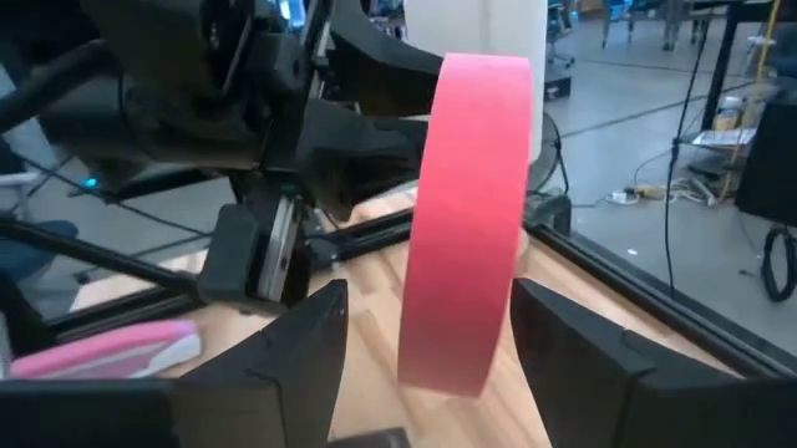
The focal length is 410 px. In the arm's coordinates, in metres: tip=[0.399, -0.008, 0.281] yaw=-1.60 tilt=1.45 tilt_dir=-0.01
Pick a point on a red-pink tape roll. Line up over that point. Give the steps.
Red-pink tape roll: pixel (471, 186)
Going straight down, the gripper lands at: (434, 295)
Gap right in the picture: about 0.010 m
Gap up in the picture: about -0.013 m (measured in the arm's xy plane; from this camera angle, the point appears above the landing spot)
Picture right, in the arm's axes = (cos(yaw), sin(yaw)) = (cos(-1.60), sin(-1.60)) = (-0.029, -1.000)
Picture up, in the arm's axes = (-sin(yaw), cos(yaw)) = (1.000, -0.029)
Move = gap right * picture right + gap up * picture up = 0.010 * (-0.029, -1.000) + (-0.013) * (1.000, -0.029) = (-0.013, -0.010) m
Target = tip + move = (0.399, -0.008) + (-0.013, -0.010) = (0.386, -0.018) m
Length of the move = sqrt((-0.013)^2 + (-0.010)^2) = 0.016 m
Lined up before moving (within 0.02 m)? 0.016 < 0.02, so yes
